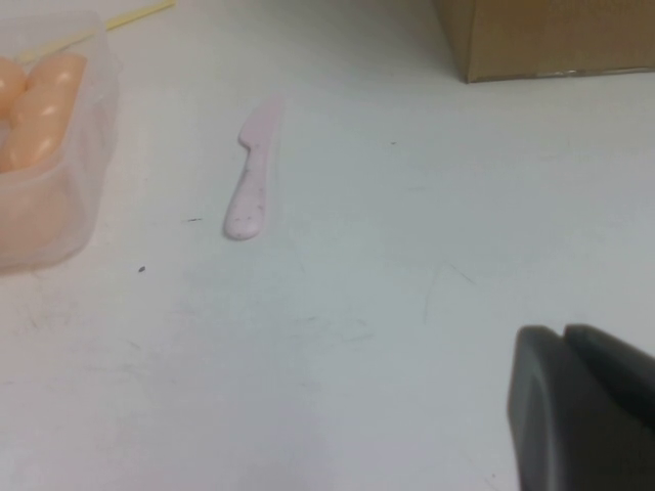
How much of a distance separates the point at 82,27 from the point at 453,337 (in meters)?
0.355

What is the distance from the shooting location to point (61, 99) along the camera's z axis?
375 mm

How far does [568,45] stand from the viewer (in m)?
0.425

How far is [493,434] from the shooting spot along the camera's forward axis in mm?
238

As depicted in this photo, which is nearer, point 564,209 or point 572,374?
point 572,374

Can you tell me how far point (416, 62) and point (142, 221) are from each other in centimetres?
24.3

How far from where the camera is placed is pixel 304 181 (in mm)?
375

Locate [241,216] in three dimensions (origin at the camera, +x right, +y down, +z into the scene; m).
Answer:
(-0.045, -0.021, 0.354)

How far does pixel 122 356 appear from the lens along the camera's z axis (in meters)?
0.287

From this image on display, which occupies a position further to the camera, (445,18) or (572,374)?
(445,18)

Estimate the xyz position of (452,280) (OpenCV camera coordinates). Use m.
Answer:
(0.065, 0.014, 0.302)

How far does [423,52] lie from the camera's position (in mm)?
482

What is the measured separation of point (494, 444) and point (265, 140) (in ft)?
0.818

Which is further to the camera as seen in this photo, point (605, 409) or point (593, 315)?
point (593, 315)

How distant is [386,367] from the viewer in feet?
0.876

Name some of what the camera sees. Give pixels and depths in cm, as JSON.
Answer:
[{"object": "box", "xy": [71, 194], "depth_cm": 32.5}]

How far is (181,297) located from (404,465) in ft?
0.463

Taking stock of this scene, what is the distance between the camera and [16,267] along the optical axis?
340 millimetres
